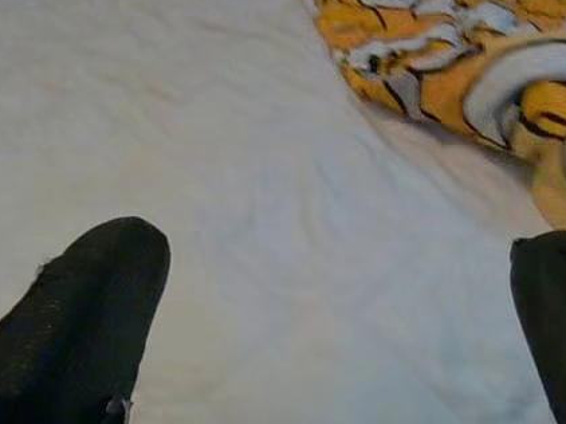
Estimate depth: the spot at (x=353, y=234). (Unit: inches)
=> 16.9 in.
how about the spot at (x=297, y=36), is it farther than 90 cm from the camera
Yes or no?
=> No.
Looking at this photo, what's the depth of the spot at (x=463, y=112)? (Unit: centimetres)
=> 47.6 cm.
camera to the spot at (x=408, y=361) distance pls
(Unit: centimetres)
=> 34.8 cm.
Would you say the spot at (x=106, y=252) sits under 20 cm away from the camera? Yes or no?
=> Yes.
